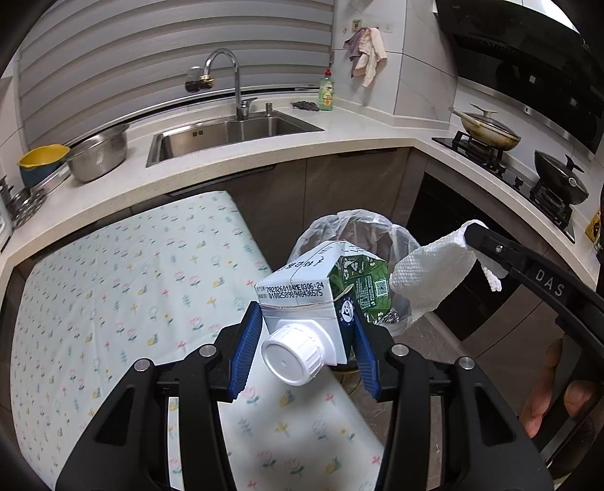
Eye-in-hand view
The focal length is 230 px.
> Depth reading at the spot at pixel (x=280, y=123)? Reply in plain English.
The camera is separated from the spot at pixel (x=280, y=123) by 35.4 inches.
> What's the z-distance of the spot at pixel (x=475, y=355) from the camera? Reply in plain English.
The camera is separated from the spot at pixel (x=475, y=355) by 31.9 inches.
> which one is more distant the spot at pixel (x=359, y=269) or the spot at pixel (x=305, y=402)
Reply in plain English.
Of the spot at pixel (x=359, y=269) and the spot at pixel (x=305, y=402), the more remote from the camera is the spot at pixel (x=305, y=402).
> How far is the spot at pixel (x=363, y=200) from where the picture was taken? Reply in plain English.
The spot at pixel (x=363, y=200) sits 35.5 inches from the camera.
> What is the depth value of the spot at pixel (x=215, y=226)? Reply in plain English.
Along the camera's viewing axis, the spot at pixel (x=215, y=226) is 16.8 inches out.
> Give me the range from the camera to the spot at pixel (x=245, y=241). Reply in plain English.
The spot at pixel (x=245, y=241) has a depth from the camera of 15.6 inches.
